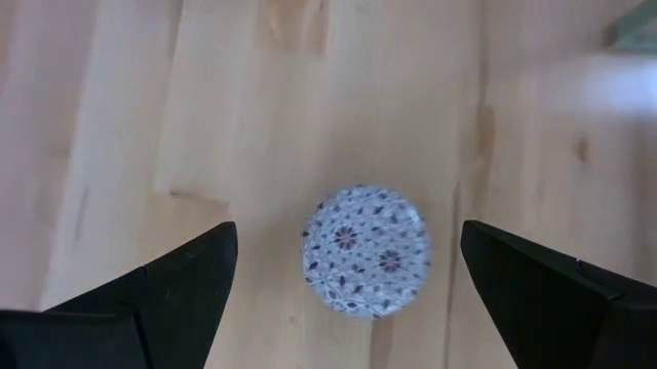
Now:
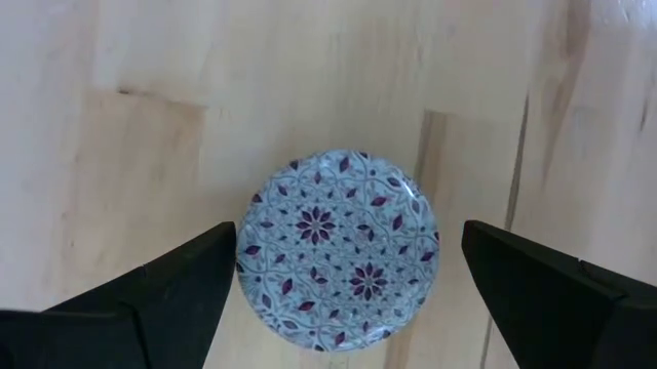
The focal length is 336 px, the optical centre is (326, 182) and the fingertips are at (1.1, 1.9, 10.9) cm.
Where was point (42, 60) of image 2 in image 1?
[120, 179]
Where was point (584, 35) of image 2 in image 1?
[491, 139]
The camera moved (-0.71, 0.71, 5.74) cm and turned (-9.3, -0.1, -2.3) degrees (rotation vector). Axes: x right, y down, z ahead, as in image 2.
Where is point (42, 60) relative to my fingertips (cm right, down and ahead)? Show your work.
Match in image 1: (120, 179)
Lens distortion: small
Corrected for the turn = (120, 179) rotated by (9.3, 0.1, 2.3) degrees = (119, 115)
Shift in x = 119 - 42 = 77 px
Pixels from centre = 119 - 326 = -207 px
Depth = (focal length * move right - pixels from centre * move ahead) / shift = (336 * (-0.71) - (-207) * 5.74) / 77 = (-238.56 - (-1188.18)) / 77 = 949.62 / 77 = 12.3 cm
Right of the camera ~ -10.5 cm
Down from the camera ~ -4.6 cm
From the fingertips = (right, down, depth) - fingertips = (-10.5, -4.6, 12.3) - (1.1, 1.9, 10.9) = (-11.6, -6.5, 1.4) cm
Would the fingertips close on that exact spot? no
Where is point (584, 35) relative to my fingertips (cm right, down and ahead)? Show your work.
Match in image 1: (491, 139)
Lens distortion: small
Corrected for the turn = (491, 139) rotated by (9.3, 0.1, 2.3) degrees = (500, 89)
Shift in x = 500 - 584 = -84 px
Pixels from centre = 500 - 326 = 174 px
Depth = (focal length * move right - pixels from centre * move ahead) / shift = (336 * (-0.71) - 174 * 5.74) / (-84) = (-238.56 - 998.76) / (-84) = -1237.32 / (-84) = 14.7 cm
Right of the camera ~ 11.5 cm
Down from the camera ~ -6.6 cm
From the fingertips = (right, down, depth) - fingertips = (11.5, -6.6, 14.7) - (1.1, 1.9, 10.9) = (10.4, -8.5, 3.8) cm
Would the fingertips close on that exact spot? no
